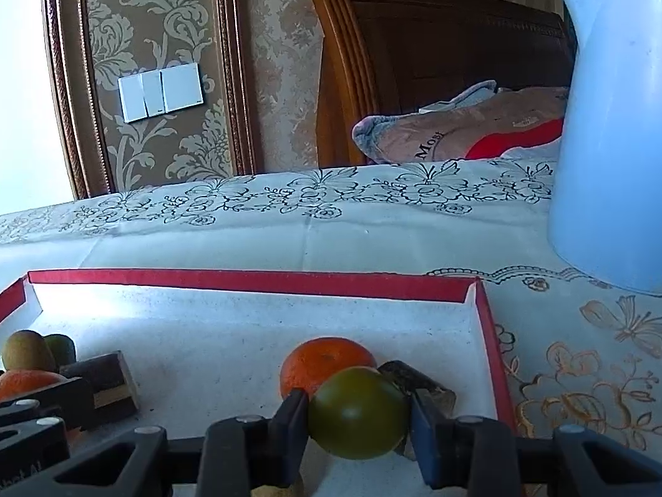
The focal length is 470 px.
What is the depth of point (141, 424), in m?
0.20
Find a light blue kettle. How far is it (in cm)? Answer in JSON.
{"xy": [647, 175], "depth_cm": 26.6}
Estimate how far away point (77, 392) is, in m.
0.15
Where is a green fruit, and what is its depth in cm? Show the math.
Pixel: (359, 414)
Opposite edges: (324, 382), (391, 449)
Size in pixels = √((391 − 324)² + (449 − 382)²) = 95 px
Physical size ≈ 2.9 cm
Depth = focal length × physical size ÷ size in pixels = 470 × 2.9 ÷ 95 = 14.3 cm
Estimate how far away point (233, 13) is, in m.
0.85
